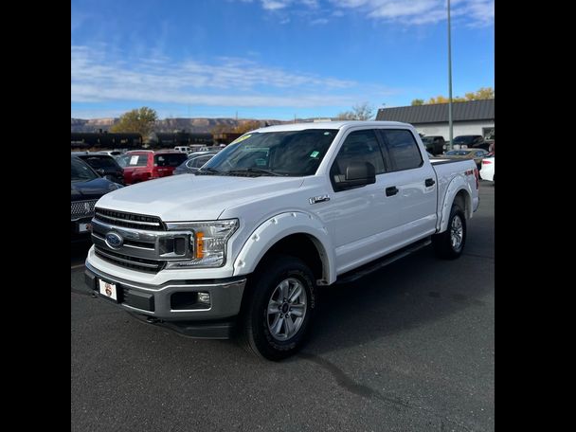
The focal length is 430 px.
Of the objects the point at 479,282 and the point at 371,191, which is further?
the point at 479,282

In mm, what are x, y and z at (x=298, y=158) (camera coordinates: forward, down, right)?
(4176, -554, 105)

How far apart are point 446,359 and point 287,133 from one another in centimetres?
268

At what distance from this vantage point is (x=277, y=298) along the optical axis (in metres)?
3.43

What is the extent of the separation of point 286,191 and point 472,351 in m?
1.99

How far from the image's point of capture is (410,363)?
11.0 feet

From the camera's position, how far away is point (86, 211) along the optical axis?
6420mm

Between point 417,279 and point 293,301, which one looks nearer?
point 293,301

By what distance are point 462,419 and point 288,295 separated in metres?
1.49

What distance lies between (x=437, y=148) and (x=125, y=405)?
3609 cm

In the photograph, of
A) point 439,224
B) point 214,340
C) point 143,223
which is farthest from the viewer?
point 439,224

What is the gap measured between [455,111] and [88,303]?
55299mm

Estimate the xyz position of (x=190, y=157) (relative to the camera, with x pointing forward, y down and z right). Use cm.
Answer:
(1440, -195, -325)

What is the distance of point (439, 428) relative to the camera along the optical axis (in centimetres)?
258

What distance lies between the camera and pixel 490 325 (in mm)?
4081

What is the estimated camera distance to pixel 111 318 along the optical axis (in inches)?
170

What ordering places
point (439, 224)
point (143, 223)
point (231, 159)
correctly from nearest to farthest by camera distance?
1. point (143, 223)
2. point (231, 159)
3. point (439, 224)

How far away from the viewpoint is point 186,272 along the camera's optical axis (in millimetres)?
2978

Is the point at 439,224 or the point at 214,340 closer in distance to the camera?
the point at 214,340

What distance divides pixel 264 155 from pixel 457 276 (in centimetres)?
301

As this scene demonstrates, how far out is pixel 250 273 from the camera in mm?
3063

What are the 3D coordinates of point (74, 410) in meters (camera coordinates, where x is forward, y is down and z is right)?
(2.80, 1.26, -1.39)

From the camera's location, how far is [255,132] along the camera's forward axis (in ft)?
16.7
